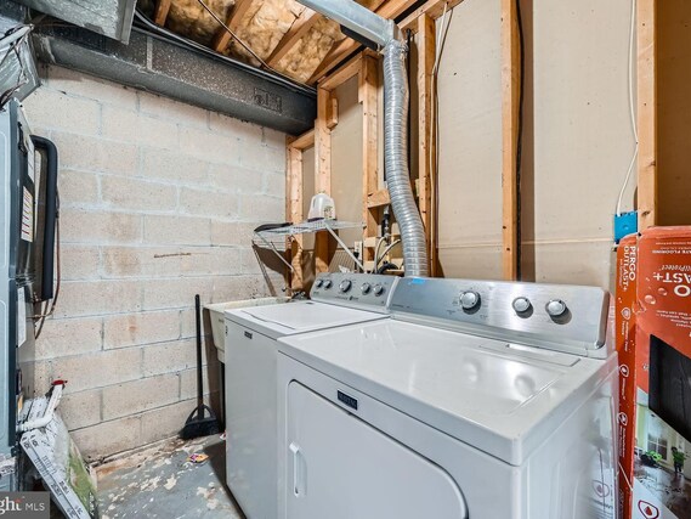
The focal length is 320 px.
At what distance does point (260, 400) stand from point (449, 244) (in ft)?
3.76

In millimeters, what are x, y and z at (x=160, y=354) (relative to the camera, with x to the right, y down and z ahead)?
(-1197, 617, 2136)

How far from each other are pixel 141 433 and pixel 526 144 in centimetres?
269

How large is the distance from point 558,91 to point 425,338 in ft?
3.70

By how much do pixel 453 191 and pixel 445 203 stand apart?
8 centimetres

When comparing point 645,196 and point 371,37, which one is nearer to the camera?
point 645,196

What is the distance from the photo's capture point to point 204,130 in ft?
7.53

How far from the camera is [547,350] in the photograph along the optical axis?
0.93 meters

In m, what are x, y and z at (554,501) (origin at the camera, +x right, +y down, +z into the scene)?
(0.39, 0.45, 0.58)

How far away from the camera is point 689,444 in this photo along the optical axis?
80cm

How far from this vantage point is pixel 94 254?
6.34 ft

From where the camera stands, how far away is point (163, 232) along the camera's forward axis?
2144 millimetres

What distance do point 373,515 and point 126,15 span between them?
214 cm

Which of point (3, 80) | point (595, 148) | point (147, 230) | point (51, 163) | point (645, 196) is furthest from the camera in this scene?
point (147, 230)

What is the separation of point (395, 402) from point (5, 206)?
1.63 meters

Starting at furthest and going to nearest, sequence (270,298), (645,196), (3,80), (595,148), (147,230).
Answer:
1. (270,298)
2. (147,230)
3. (3,80)
4. (595,148)
5. (645,196)

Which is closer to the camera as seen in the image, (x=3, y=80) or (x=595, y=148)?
(x=595, y=148)

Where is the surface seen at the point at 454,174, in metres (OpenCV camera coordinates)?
(0.57, -0.44, 1.65)

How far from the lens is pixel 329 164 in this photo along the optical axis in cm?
238

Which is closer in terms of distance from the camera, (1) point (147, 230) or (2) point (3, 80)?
(2) point (3, 80)

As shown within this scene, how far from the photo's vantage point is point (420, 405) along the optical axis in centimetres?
60

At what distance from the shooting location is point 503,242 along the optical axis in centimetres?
135

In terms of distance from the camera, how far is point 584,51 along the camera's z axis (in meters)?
1.21
